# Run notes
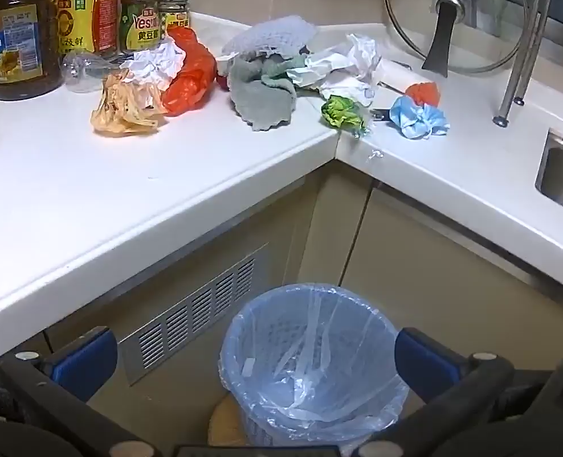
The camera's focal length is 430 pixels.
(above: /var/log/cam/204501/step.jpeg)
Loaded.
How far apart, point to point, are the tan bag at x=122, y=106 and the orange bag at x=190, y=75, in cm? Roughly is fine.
11
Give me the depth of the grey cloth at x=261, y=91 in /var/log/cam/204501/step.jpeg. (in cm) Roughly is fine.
50
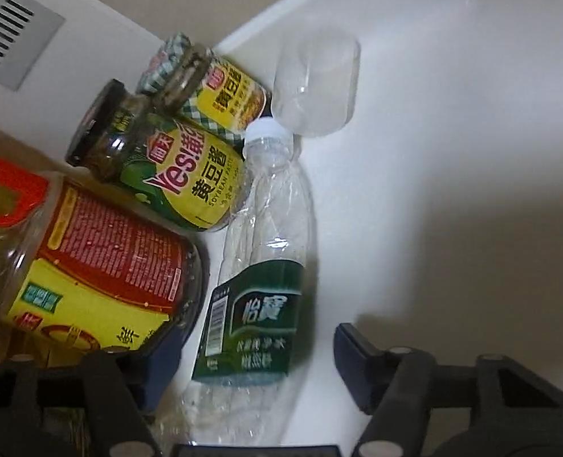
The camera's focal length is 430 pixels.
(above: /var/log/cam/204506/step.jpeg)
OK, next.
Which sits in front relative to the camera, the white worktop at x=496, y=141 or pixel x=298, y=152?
white worktop at x=496, y=141
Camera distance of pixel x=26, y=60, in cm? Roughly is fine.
27
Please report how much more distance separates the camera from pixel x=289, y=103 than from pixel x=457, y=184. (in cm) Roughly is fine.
14
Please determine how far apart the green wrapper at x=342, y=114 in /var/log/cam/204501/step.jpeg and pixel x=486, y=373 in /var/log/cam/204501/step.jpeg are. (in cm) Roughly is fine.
42
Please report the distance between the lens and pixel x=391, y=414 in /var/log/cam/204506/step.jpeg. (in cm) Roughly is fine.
7
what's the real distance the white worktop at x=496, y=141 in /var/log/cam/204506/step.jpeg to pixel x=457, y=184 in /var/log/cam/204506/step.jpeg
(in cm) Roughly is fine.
3
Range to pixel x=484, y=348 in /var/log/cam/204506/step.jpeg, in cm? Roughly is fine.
14
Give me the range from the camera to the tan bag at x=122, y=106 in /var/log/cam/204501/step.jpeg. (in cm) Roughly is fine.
39
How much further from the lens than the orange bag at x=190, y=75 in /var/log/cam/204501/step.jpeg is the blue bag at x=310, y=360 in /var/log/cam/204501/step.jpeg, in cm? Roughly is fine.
21
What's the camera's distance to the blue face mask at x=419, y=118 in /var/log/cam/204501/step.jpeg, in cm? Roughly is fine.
50
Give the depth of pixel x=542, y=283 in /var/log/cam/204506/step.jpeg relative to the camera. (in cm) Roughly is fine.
13
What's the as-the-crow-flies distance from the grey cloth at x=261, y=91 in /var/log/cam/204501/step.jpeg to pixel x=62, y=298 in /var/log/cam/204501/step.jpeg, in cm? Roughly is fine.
34
